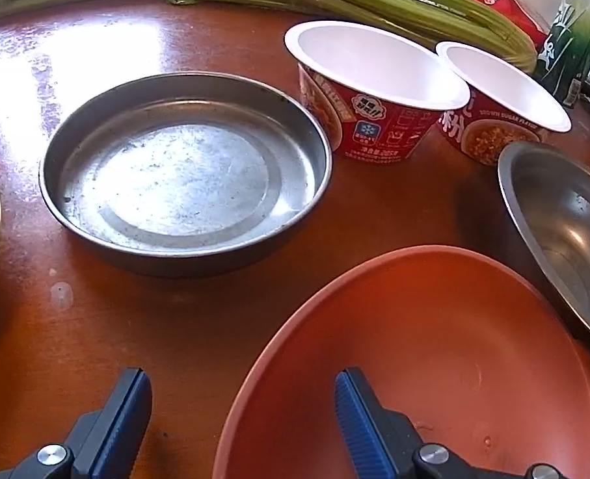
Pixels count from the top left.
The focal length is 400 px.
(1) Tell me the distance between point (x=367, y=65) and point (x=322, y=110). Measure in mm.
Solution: 77 mm.
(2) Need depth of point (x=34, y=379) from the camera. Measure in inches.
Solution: 4.5 in.
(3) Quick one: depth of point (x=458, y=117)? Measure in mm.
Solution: 242 mm.
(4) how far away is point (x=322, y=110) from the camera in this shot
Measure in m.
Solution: 0.206 m.
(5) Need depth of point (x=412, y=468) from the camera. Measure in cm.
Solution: 7.2 cm.
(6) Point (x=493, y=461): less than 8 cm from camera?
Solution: No.
